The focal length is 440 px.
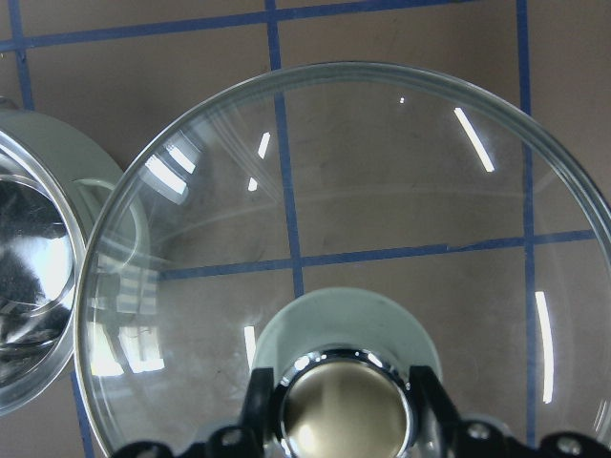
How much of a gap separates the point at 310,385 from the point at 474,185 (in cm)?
32.0

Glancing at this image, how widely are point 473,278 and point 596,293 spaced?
124 millimetres

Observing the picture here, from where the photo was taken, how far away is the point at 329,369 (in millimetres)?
133

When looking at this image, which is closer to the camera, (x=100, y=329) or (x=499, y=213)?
(x=100, y=329)

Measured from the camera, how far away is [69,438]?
1.551 ft

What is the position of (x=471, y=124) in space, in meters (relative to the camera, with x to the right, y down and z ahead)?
(0.075, -0.048, 0.206)

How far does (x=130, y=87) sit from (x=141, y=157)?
26.9 centimetres

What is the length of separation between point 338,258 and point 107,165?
0.227 m

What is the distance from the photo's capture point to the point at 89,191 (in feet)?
1.056

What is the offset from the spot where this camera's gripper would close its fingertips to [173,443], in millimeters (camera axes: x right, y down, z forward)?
(-81, 51, 65)

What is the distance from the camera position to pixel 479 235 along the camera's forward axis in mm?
438

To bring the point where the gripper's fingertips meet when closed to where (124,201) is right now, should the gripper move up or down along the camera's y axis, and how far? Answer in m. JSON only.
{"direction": "up", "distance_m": 0.071}

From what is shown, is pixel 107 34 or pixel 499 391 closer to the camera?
pixel 107 34

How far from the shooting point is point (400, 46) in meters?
0.417

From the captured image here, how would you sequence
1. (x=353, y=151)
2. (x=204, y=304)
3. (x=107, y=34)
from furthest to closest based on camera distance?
(x=107, y=34)
(x=204, y=304)
(x=353, y=151)

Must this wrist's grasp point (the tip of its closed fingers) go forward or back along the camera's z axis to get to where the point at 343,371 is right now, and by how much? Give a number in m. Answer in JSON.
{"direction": "back", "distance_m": 0.027}

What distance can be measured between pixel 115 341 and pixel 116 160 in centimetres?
26.6

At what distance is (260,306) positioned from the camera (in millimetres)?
407

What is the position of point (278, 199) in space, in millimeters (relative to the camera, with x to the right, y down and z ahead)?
(-28, -22, 376)

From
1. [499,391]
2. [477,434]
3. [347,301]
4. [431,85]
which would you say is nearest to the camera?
[477,434]

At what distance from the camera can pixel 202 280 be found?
1.283ft

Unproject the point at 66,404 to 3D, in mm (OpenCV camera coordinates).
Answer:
(-261, 190, 467)

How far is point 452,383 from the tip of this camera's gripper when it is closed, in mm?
344

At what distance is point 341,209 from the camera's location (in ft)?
1.371

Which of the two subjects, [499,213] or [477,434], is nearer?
[477,434]

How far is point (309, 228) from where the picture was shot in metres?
0.423

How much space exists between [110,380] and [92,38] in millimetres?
344
